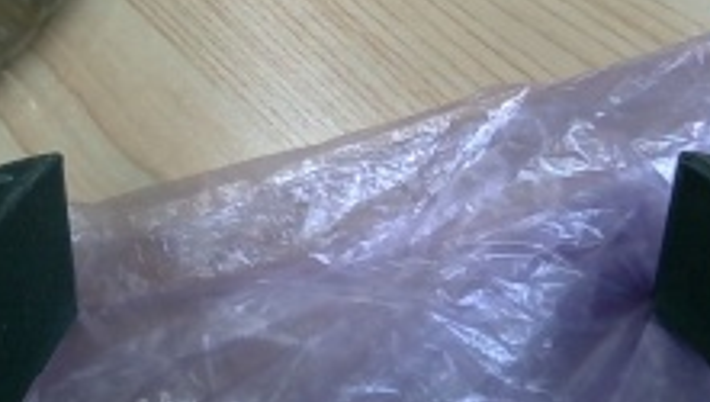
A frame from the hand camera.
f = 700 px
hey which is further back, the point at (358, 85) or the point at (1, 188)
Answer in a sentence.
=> It's the point at (358, 85).
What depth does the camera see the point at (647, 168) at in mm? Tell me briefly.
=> Looks like 99 mm.
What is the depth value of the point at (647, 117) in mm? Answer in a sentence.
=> Its depth is about 115 mm.
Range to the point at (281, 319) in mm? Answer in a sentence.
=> I'd say 90 mm.
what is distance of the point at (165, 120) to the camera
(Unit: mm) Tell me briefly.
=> Roughly 115 mm.
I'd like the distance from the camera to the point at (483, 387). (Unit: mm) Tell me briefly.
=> Roughly 88 mm.
